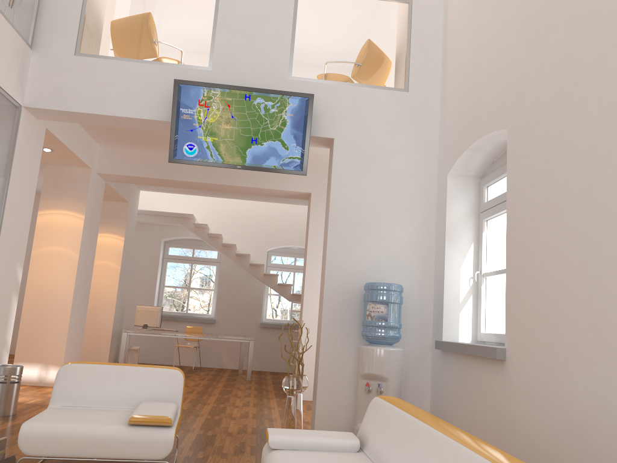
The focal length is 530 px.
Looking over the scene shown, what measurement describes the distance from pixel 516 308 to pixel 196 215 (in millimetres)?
9028

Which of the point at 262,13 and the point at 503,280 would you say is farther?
the point at 262,13

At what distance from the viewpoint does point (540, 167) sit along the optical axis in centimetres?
348

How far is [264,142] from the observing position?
538 centimetres

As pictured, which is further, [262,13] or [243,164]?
[262,13]

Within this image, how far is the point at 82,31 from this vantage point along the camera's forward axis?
554 cm

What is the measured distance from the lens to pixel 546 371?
3.20m

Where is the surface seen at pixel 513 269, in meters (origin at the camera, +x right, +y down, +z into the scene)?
(1.43, 0.26, 3.75)

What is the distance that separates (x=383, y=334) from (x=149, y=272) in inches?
305

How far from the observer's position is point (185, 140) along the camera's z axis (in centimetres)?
532

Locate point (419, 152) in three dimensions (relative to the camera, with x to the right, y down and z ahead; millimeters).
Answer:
(1169, -838, 5652)

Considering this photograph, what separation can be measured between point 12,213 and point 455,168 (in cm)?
441

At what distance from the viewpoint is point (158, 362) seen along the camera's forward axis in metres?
11.2

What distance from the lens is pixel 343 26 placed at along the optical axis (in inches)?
230

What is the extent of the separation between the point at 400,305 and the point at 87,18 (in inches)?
171

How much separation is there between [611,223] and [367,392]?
2755 millimetres

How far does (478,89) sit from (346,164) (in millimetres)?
1503

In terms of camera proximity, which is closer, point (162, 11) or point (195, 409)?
point (162, 11)

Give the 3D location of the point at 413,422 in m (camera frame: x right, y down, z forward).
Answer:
(0.50, 0.92, 2.58)

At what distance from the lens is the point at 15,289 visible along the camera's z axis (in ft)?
18.2

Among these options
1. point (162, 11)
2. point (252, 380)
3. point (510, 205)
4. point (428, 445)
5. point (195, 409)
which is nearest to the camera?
point (428, 445)

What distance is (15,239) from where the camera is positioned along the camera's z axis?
545 centimetres

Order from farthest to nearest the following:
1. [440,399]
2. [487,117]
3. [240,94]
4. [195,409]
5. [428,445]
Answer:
[195,409], [240,94], [440,399], [487,117], [428,445]
